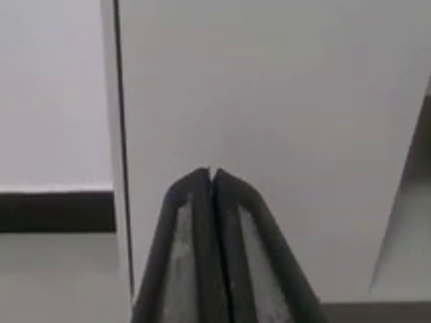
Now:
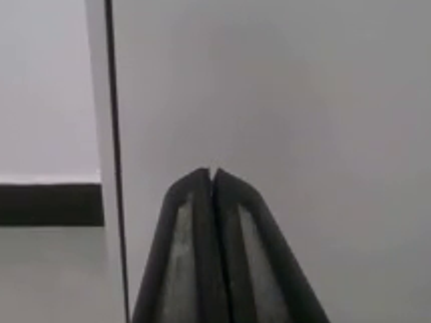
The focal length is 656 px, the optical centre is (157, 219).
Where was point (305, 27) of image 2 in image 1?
[254, 7]
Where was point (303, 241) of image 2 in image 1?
[269, 190]
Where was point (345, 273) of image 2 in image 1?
[305, 221]
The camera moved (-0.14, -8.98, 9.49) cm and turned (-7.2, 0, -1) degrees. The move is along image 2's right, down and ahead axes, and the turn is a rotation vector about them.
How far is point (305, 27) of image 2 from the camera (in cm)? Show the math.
Match in image 1: (254, 7)
Lens distortion: small
With the camera's turn undone = (254, 7) rotated by (7.2, 0, 1) degrees = (264, -87)
Disparity in y = -87 − 27 = -114 px
Pixels from centre = -87 − 219 = -306 px
Depth = (focal length × move down − pixels from centre × move ahead) ÷ disparity = (656 × (-8.98) − (-306) × 9.49) ÷ (-114) = (-5890.88 − (-2903.94)) ÷ (-114) = -2986.94 ÷ (-114) = 26.2 cm
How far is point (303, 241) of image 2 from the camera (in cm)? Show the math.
Match in image 1: (269, 190)
Lens distortion: small
With the camera's turn undone = (269, 190) rotated by (7.2, 0, 1) degrees = (272, 109)
Disparity in y = 109 − 241 = -132 px
Pixels from centre = 109 − 219 = -110 px
Depth = (focal length × move down − pixels from centre × move ahead) ÷ disparity = (656 × (-8.98) − (-110) × 9.49) ÷ (-132) = (-5890.88 − (-1043.9)) ÷ (-132) = -4846.98 ÷ (-132) = 36.7 cm
